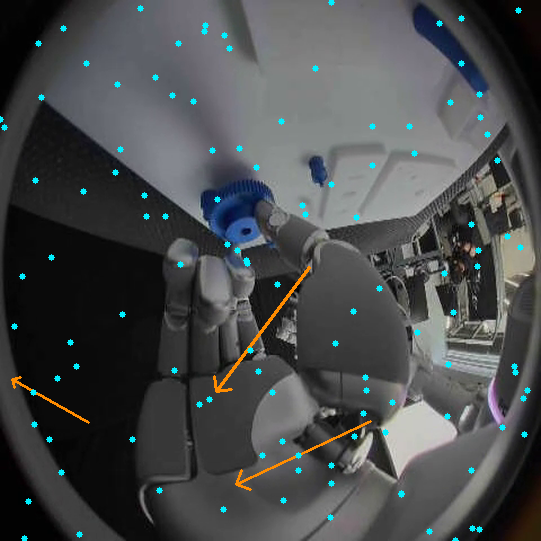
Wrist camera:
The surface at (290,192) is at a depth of 15.8cm.
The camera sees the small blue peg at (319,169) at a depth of 11.3cm.
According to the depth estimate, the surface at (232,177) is 12.6cm from the camera.
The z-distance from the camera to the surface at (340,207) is 18.9cm.
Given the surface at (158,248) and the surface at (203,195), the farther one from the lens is the surface at (158,248).
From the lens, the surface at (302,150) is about 10.7cm away.
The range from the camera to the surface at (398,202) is 17.1cm.
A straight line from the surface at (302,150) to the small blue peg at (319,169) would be 1.9cm long.
